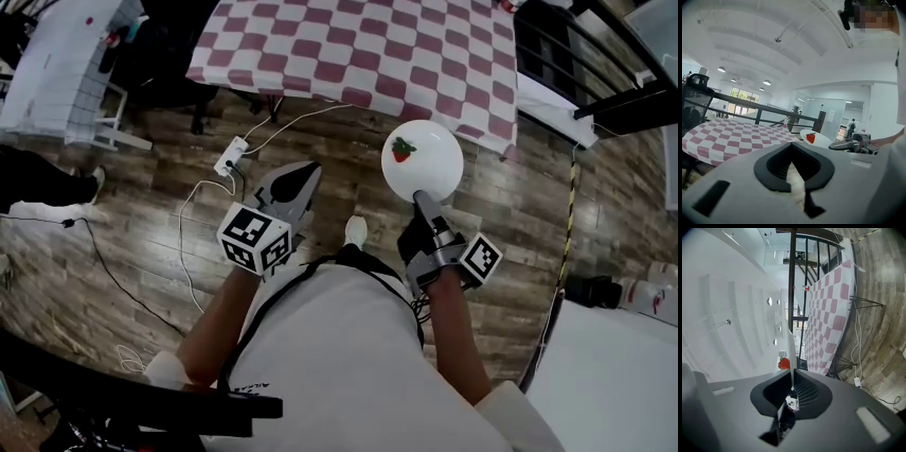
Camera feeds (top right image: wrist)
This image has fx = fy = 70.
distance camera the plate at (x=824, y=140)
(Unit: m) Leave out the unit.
0.286
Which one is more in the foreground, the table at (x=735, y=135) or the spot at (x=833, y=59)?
table at (x=735, y=135)
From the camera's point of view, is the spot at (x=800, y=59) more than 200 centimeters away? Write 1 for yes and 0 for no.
1
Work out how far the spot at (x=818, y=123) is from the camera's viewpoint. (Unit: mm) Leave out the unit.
2024
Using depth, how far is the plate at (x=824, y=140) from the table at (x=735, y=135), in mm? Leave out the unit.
696
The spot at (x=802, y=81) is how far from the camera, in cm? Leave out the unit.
308.0
